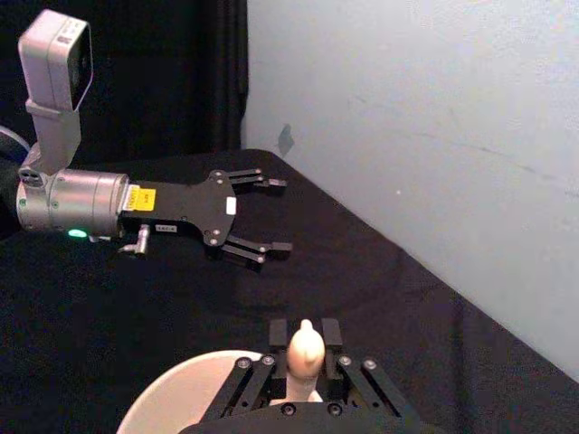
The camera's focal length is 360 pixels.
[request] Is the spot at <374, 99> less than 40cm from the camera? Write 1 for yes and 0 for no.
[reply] 0
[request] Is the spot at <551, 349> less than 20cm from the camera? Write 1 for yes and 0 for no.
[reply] 0
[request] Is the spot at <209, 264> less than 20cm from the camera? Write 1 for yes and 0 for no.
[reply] 0
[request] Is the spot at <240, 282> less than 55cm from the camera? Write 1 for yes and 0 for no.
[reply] 1
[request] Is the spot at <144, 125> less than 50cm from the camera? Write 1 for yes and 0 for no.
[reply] 0
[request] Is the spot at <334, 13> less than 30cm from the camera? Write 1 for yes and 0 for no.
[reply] 0
